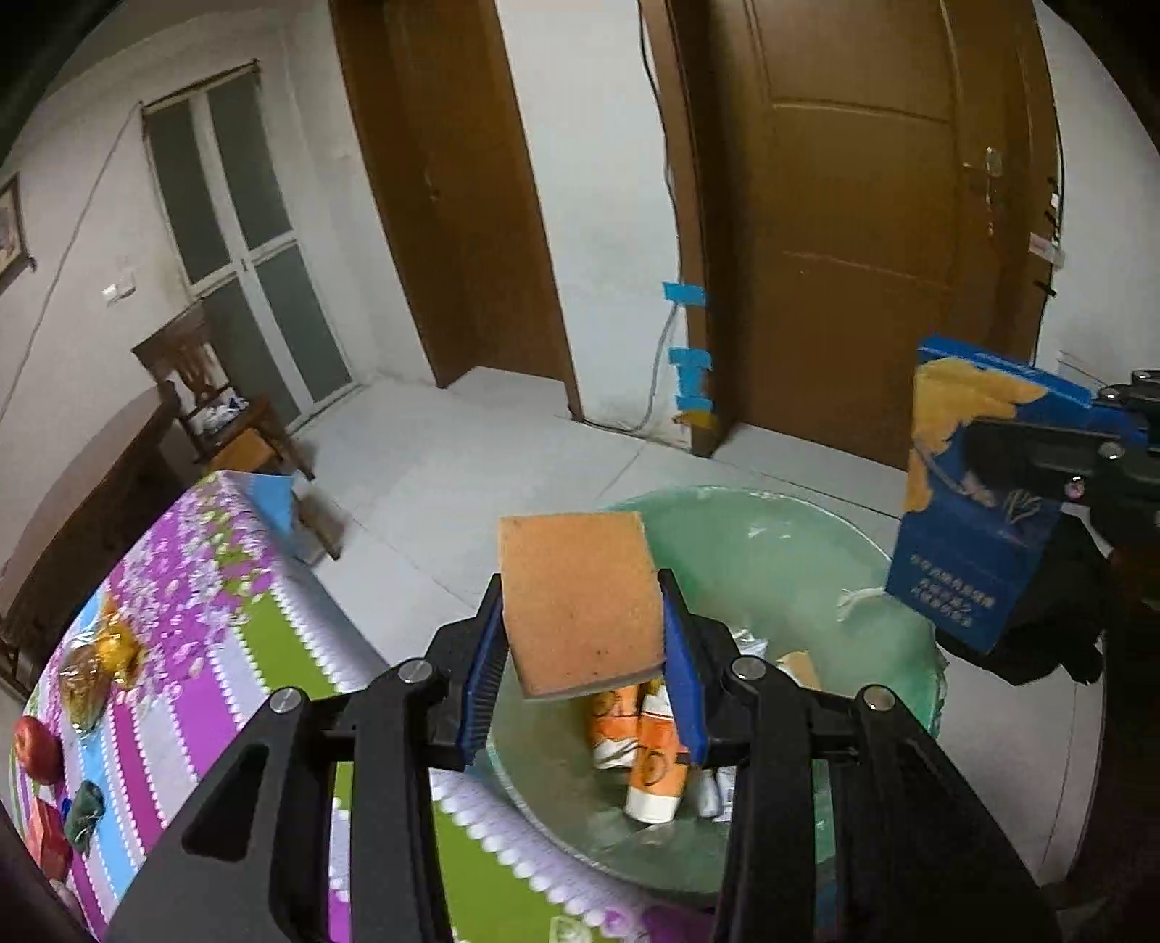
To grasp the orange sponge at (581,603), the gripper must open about 3.8 centimeters.
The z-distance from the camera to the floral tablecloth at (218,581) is 28.6 centimeters.
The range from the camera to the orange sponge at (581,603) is 10.2 centimeters.
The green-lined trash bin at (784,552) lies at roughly 28.0 centimeters from the camera.
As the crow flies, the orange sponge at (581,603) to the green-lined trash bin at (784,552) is 22.5 centimeters.
